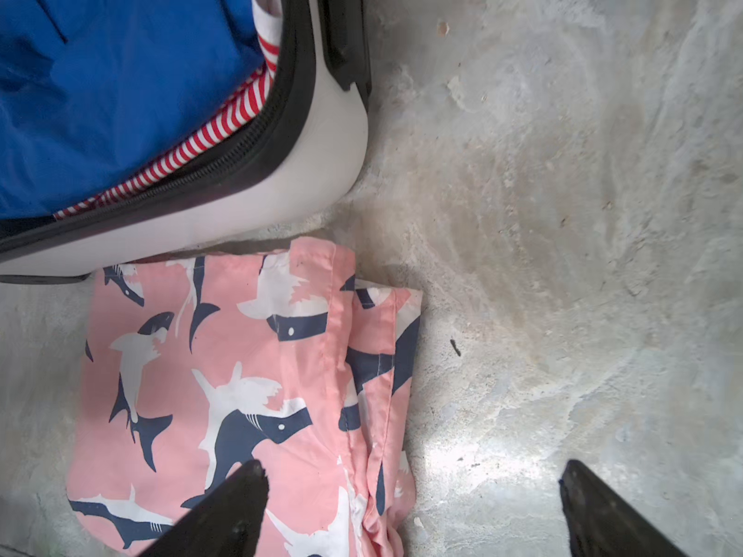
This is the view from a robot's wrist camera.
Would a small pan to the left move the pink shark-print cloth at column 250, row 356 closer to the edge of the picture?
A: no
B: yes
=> A
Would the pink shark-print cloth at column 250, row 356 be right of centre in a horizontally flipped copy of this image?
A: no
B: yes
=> B
